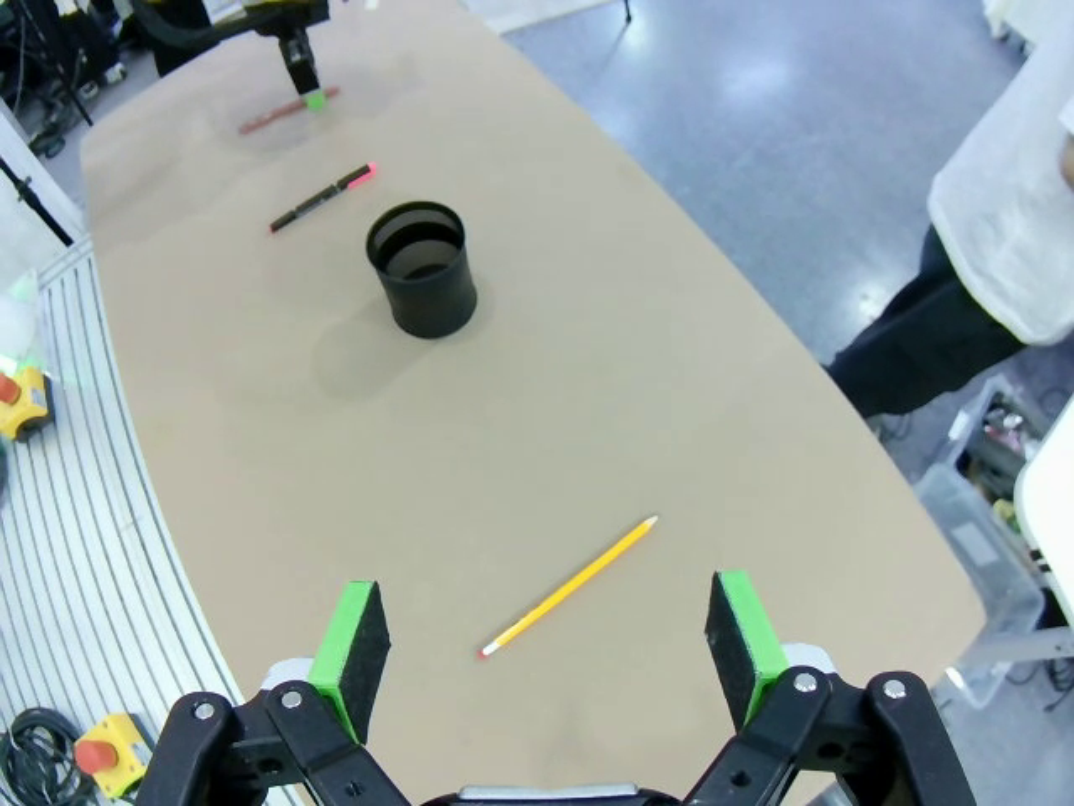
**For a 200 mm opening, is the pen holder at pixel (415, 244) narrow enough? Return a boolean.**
True

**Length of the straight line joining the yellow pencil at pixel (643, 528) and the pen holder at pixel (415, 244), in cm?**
31.7 cm

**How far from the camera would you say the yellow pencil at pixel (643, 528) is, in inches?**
19.1 in

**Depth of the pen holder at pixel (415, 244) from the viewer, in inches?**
20.7 in

